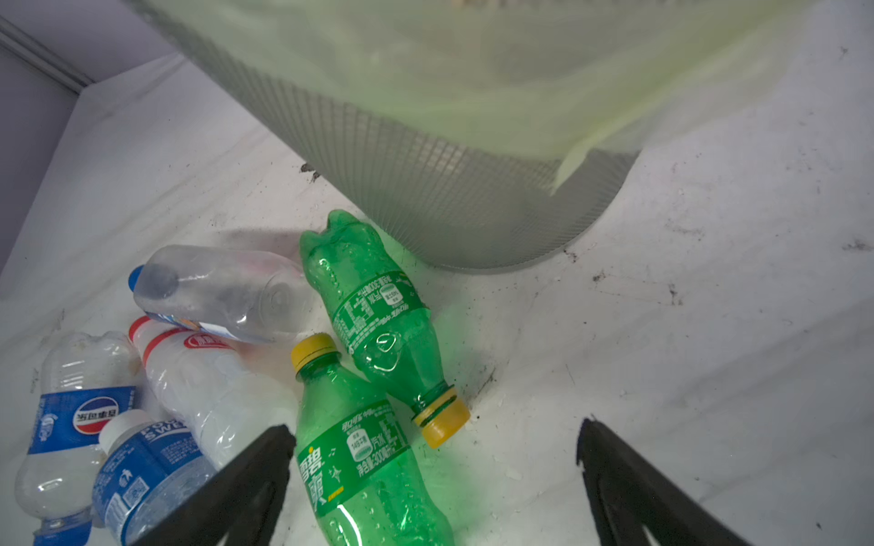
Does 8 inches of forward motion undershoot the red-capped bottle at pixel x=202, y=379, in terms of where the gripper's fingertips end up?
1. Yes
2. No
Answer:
2.
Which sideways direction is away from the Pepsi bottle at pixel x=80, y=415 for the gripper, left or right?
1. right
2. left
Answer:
1.
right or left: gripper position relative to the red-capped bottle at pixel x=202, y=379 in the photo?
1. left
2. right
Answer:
2.
